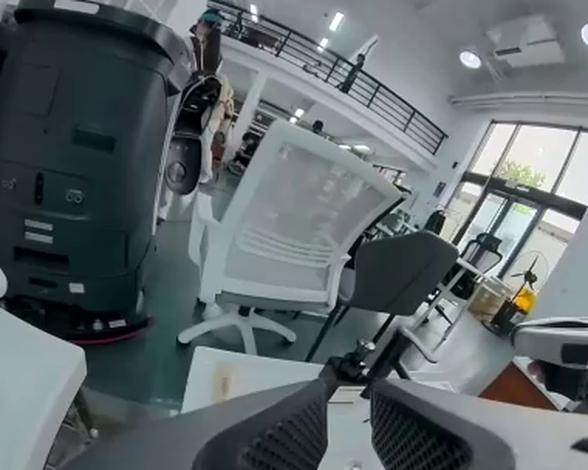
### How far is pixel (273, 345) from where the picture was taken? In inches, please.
41.5 inches

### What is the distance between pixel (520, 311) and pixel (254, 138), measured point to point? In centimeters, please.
620.8 centimeters

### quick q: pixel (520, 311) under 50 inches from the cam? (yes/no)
no

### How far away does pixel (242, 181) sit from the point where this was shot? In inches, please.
23.5 inches

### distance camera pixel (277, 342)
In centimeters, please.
108.5 centimeters

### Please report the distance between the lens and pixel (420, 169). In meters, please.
6.029 meters

